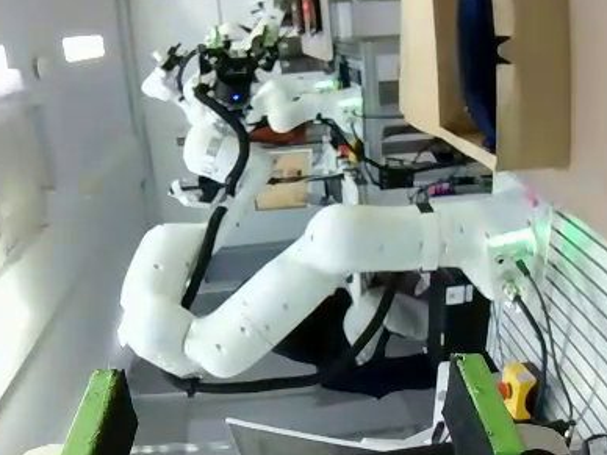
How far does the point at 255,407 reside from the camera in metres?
4.458

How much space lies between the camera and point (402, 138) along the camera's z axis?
2.940 meters

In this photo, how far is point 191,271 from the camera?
993 millimetres

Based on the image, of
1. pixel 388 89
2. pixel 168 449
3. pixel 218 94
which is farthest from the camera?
pixel 168 449

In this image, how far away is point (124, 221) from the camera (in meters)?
4.897

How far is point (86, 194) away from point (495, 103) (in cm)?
387.6

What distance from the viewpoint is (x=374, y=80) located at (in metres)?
2.313

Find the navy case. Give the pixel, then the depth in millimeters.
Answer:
(474, 22), 534 millimeters

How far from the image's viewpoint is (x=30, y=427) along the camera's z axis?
272.2 centimetres

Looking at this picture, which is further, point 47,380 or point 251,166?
point 47,380

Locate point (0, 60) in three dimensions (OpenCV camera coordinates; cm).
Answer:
(-166.7, -94.3, 276.8)

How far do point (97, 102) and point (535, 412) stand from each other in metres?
4.308

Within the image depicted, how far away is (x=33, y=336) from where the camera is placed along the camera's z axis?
292.3cm

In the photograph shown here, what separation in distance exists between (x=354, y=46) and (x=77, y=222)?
2.391m

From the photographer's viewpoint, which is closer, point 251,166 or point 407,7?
point 407,7

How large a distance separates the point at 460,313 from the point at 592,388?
156.4 centimetres

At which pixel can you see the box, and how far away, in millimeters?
[527, 46], 499 millimeters

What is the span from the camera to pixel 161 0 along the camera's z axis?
5634mm

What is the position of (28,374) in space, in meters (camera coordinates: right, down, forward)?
(-1.489, 0.810, 2.797)
